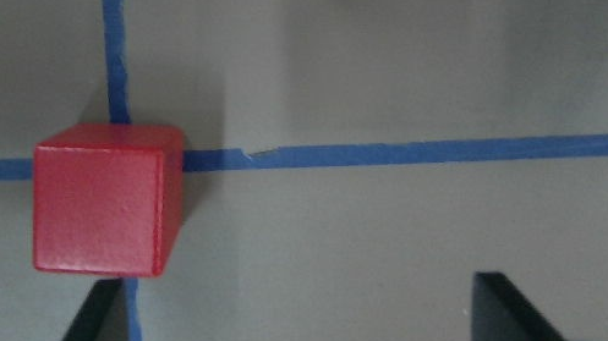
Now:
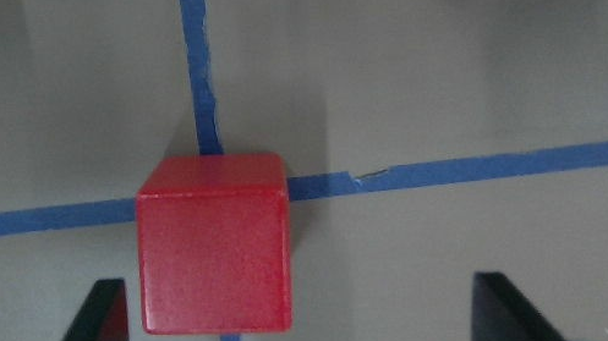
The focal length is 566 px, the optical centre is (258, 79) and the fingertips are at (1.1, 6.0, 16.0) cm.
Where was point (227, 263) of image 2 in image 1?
[111, 214]
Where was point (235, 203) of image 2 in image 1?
[121, 160]
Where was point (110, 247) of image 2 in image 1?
[24, 200]
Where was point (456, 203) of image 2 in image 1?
[335, 184]
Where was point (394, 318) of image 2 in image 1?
[274, 284]
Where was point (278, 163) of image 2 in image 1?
[177, 135]
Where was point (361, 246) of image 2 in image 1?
[248, 216]
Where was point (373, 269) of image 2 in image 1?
[258, 238]
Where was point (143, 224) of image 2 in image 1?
[39, 173]
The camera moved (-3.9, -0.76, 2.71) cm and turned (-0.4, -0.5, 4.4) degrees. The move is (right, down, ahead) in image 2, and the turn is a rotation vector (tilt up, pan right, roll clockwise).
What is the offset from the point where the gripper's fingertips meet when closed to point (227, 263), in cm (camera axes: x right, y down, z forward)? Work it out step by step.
Match in image 1: (111, 214)
Lens distortion: small
With the camera's turn undone = (111, 214) rotated by (0.4, 0.5, -4.4) degrees = (127, 220)
Shift in x = 127 - 227 = -100 px
Pixels from centre = 127 - 258 = -131 px
Depth = (focal length * move right - pixels from centre * move ahead) / shift = (566 * (-3.9) - (-131) * 2.71) / (-100) = (-2207.4 - (-355.01)) / (-100) = -1852.39 / (-100) = 18.5 cm
Right of the camera = (x - centre x) * depth / focal length = (227 - 258) * 18.5 / 566 = -1.0 cm
Down from the camera = (y - centre y) * depth / focal length = (263 - 79) * 18.5 / 566 = 6.0 cm
From the fingertips = (right, down, depth) - fingertips = (-1.0, 6.0, 18.5) - (1.1, 6.0, 16.0) = (-2.1, 0.0, 2.5) cm
Between the fingers? no
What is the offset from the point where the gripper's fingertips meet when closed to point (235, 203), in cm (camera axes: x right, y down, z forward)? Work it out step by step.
Match in image 1: (121, 160)
Lens distortion: small
With the camera's turn undone = (121, 160) rotated by (0.4, 0.5, -4.4) degrees = (133, 166)
Shift in x = 133 - 235 = -102 px
Pixels from centre = 133 - 258 = -125 px
Depth = (focal length * move right - pixels from centre * move ahead) / shift = (566 * (-3.9) - (-125) * 2.71) / (-102) = (-2207.4 - (-338.75)) / (-102) = -1868.65 / (-102) = 18.3 cm
Right of the camera = (x - centre x) * depth / focal length = (235 - 258) * 18.3 / 566 = -0.7 cm
Down from the camera = (y - centre y) * depth / focal length = (203 - 79) * 18.3 / 566 = 4.0 cm
From the fingertips = (right, down, depth) - fingertips = (-0.7, 4.0, 18.3) - (1.1, 6.0, 16.0) = (-1.8, -2.0, 2.3) cm
Between the fingers? no
